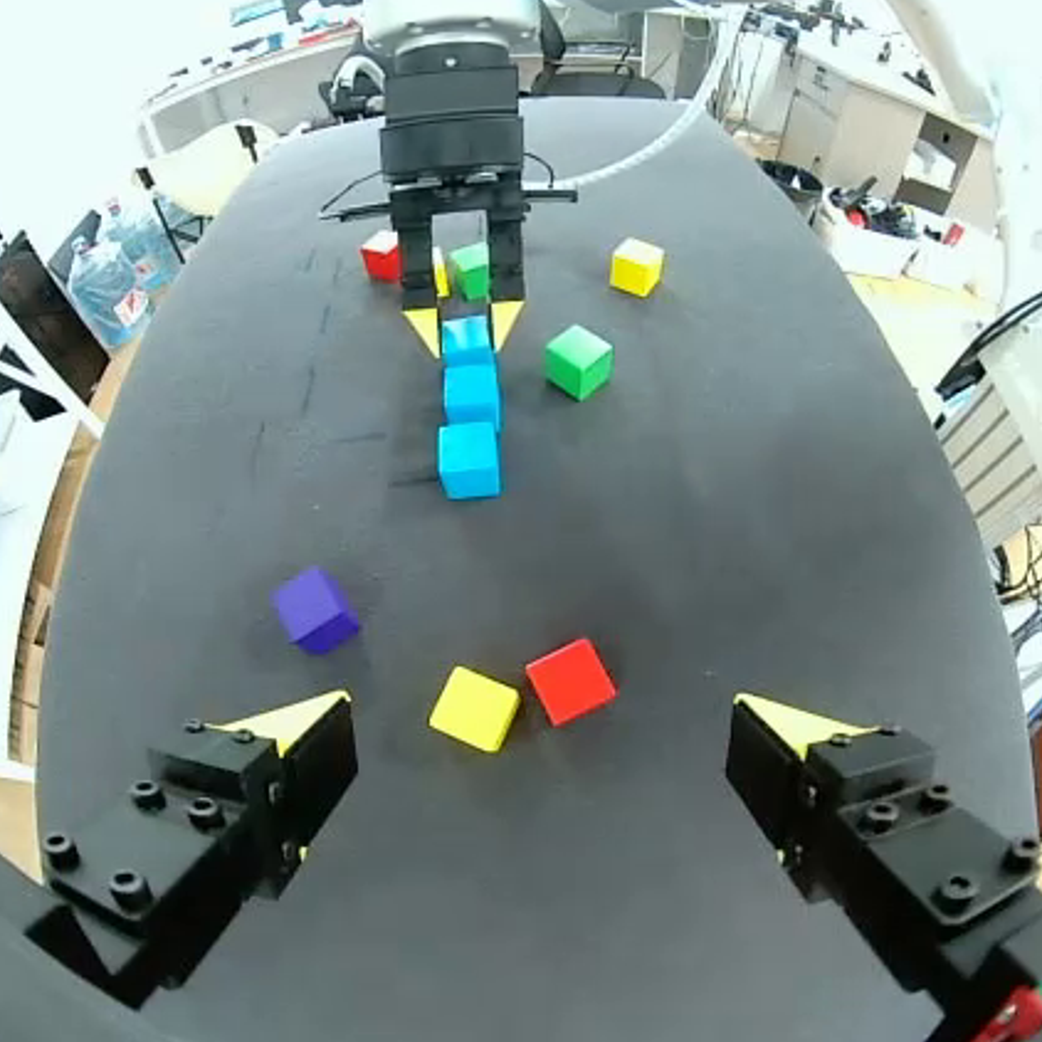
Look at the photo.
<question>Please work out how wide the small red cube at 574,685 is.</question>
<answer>30 mm</answer>
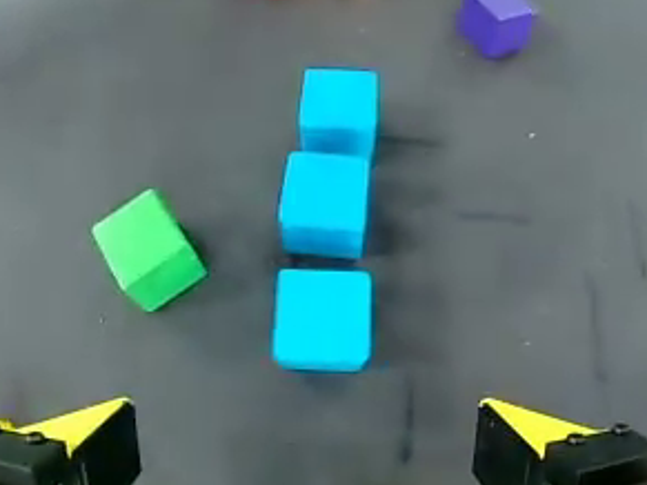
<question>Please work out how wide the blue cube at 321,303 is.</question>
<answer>31 mm</answer>
